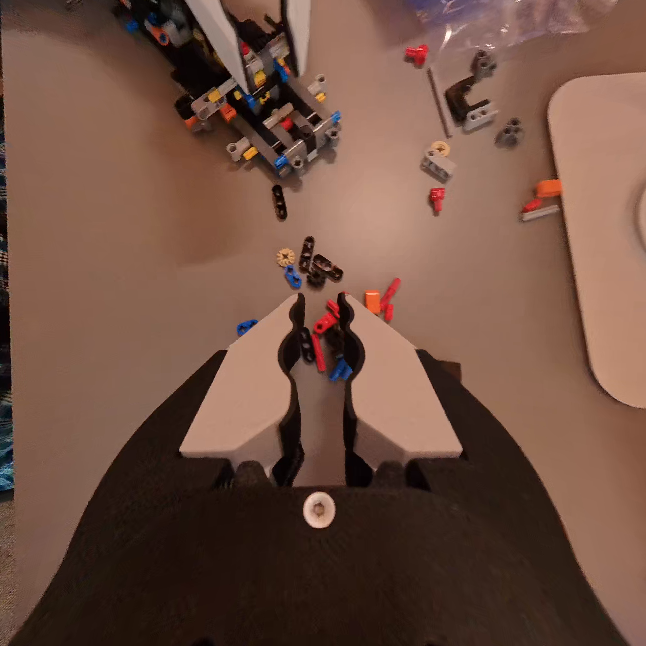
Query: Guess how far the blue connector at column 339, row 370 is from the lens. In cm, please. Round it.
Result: 17 cm.
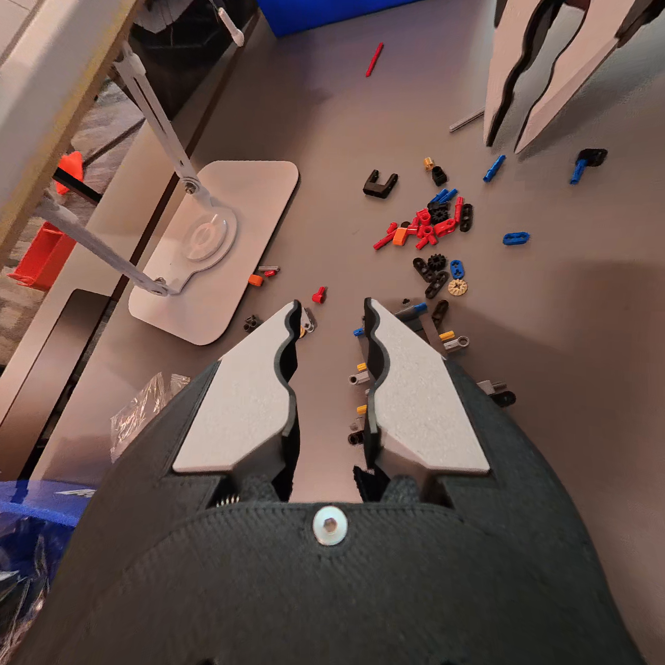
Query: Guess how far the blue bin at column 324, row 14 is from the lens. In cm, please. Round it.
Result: 37 cm.
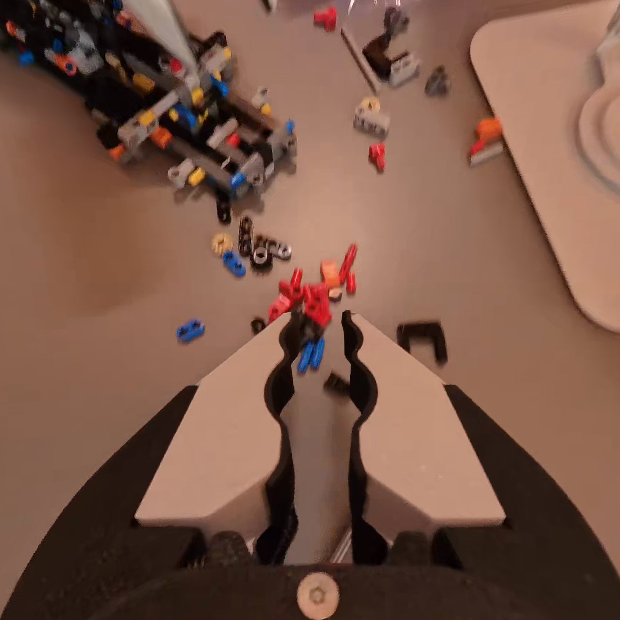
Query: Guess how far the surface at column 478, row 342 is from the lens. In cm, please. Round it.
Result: 20 cm.
